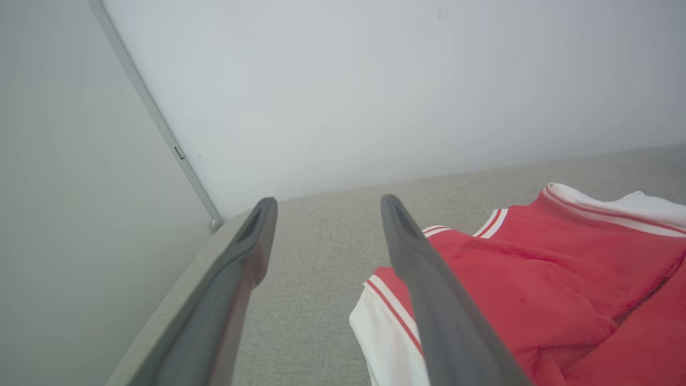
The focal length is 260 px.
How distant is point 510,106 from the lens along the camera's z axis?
540mm

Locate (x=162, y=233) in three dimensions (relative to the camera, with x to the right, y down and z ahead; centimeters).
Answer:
(-41.3, 11.6, 58.8)

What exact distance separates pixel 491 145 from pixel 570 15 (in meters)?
0.267

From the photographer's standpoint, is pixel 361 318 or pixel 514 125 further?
pixel 514 125

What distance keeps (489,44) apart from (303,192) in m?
0.525

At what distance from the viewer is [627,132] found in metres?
0.536

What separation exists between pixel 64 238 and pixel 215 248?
0.243 meters

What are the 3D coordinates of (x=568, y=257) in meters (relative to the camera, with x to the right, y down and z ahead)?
(0.207, 0.069, 0.233)

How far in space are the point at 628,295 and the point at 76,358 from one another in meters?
0.703

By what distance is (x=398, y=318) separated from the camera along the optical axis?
242 millimetres

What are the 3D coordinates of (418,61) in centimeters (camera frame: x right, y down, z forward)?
(14.9, -24.1, 52.1)

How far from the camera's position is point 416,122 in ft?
1.899

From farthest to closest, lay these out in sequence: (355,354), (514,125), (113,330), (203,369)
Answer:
(514,125)
(113,330)
(355,354)
(203,369)

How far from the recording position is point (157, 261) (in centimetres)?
56.5

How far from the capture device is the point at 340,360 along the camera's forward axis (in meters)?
0.229

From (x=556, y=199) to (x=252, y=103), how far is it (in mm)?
582

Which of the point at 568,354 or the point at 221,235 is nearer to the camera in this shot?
the point at 568,354

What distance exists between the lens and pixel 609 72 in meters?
0.488

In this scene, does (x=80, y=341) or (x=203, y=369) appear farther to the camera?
(x=80, y=341)

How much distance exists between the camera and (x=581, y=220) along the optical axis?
0.277 m

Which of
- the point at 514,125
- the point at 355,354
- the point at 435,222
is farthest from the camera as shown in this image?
the point at 514,125

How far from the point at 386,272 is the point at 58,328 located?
1.679 feet

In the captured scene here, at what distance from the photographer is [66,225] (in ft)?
1.337
